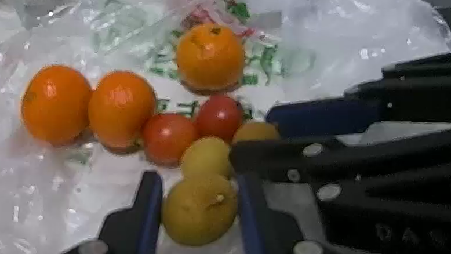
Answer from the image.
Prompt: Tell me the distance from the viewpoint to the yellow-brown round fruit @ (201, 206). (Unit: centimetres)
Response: I'd say 10.7 cm.

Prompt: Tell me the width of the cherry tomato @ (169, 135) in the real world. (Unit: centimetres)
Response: About 2.6 cm across.

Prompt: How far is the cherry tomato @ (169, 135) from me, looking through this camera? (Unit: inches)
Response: Approximately 6.7 in.

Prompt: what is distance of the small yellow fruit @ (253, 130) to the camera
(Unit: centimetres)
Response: Looks like 17.1 cm.

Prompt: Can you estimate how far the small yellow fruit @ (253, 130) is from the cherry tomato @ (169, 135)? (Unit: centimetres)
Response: Looks like 4.1 cm.

